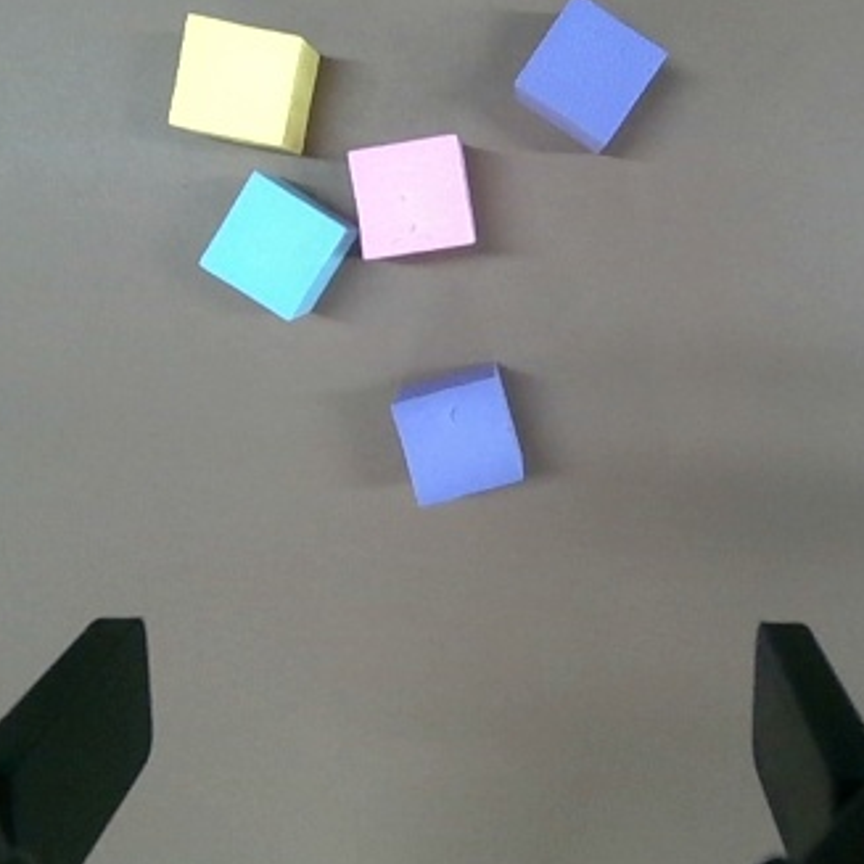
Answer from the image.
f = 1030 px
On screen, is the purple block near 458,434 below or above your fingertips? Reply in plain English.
The purple block near 458,434 appears above the fingertips in the picture.
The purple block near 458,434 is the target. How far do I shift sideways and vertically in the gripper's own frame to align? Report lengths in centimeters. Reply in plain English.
The sideways and vertical offset from the gripper's axis to the purple block near 458,434 is 2.2 cm to the left and 4.9 cm down.
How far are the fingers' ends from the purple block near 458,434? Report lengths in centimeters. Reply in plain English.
The distance from the fingertips to the purple block near 458,434 is 39.6 cm.
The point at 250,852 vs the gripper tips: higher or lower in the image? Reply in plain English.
In the image, the point at 250,852 appears lower than the gripper tips.
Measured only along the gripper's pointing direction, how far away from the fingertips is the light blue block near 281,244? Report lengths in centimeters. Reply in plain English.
The fingertips would draw level with the light blue block near 281,244 after a forward move of 39.4 cm.
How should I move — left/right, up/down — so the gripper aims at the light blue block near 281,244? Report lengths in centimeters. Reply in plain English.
You point straight at the light blue block near 281,244 after moving 11.7 cm to the left and 5.5 cm up.
